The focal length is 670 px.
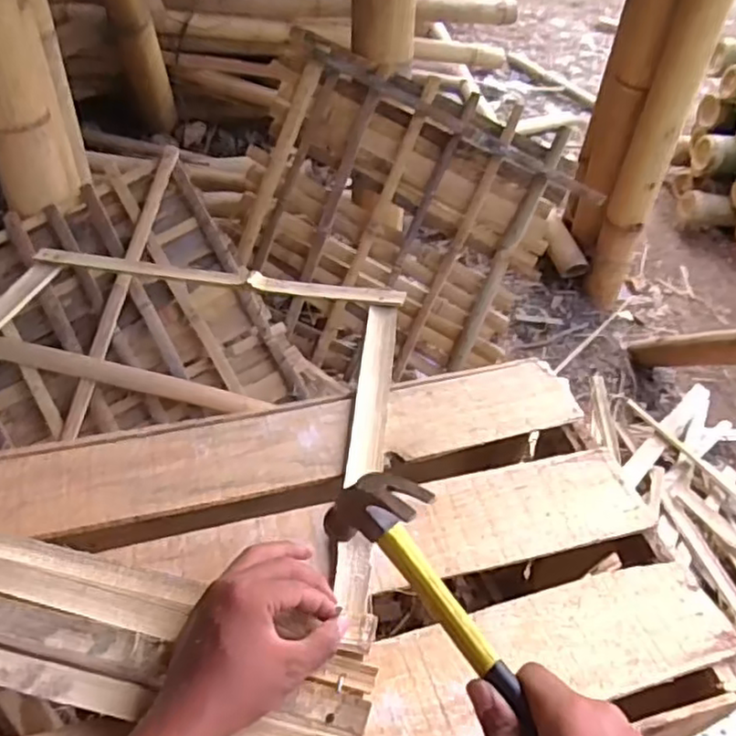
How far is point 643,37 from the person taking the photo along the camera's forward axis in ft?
3.709

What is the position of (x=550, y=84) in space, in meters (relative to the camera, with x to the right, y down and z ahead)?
(0.629, -0.979, 2.314)

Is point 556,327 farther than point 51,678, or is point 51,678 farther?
point 556,327

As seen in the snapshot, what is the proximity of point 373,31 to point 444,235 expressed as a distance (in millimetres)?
332

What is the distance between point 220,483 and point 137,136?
1.339 meters

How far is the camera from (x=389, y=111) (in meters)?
1.067

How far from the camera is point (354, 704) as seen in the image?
0.461 metres

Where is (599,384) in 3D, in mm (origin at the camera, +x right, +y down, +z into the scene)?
(387, 28, 1120)

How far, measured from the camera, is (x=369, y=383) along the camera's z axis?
2.273ft

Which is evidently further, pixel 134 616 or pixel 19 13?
pixel 19 13

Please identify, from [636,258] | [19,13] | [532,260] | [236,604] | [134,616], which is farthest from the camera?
[636,258]

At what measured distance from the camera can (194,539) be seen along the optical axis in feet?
1.860

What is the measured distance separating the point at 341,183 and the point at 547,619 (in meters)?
0.796

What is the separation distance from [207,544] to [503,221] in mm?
708

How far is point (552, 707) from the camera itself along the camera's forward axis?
335 mm

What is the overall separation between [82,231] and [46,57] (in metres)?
0.273

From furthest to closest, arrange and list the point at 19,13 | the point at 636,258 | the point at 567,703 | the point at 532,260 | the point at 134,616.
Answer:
the point at 636,258, the point at 532,260, the point at 19,13, the point at 134,616, the point at 567,703

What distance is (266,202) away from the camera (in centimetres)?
116.2

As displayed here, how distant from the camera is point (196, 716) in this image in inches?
15.89

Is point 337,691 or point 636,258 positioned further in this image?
point 636,258

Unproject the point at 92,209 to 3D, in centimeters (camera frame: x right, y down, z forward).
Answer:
(-41.3, -23.8, 100.6)

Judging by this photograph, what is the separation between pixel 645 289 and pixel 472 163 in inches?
26.09

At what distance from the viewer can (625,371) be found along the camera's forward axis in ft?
4.133
